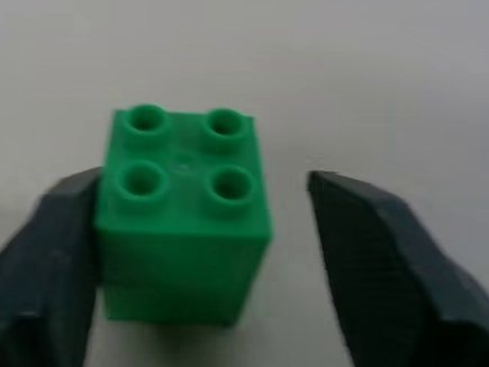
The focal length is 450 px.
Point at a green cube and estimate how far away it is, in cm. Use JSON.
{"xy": [182, 209], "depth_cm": 7.8}
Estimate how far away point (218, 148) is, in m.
0.089
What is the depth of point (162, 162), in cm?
8.9
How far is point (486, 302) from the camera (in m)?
0.061
